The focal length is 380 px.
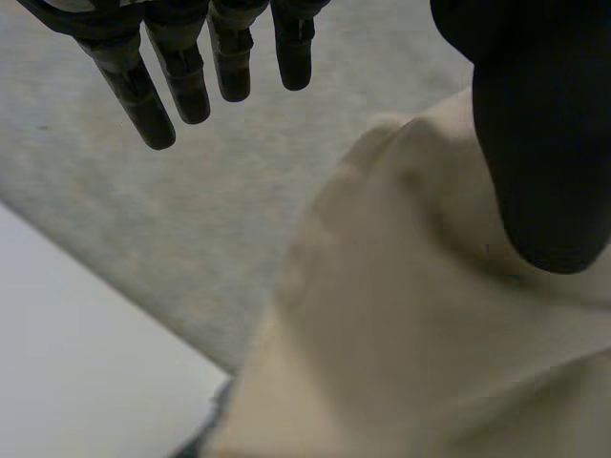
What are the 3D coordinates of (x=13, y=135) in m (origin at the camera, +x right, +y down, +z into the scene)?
(-0.407, -0.134, 0.517)

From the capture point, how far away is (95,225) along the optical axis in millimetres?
560

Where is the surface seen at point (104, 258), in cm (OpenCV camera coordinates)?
(-30.9, 4.0, 57.1)

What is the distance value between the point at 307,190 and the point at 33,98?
1.339 feet

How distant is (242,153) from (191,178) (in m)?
0.088

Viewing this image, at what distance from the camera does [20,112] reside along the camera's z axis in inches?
20.18

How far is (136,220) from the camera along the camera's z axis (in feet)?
1.868

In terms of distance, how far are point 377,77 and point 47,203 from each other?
0.534m

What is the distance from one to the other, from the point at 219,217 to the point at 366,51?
348 mm

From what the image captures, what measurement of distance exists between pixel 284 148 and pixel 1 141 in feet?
1.300

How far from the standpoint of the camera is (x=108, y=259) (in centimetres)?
57.3

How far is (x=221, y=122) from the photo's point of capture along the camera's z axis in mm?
565

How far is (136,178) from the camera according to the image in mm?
558

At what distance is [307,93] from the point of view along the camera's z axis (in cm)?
58.0

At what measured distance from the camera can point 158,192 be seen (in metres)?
0.567

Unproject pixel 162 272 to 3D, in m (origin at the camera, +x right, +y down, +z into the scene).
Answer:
(-0.228, 0.064, 0.594)

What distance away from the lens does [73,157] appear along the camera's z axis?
0.536 m

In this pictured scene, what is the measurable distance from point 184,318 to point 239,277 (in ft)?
0.369
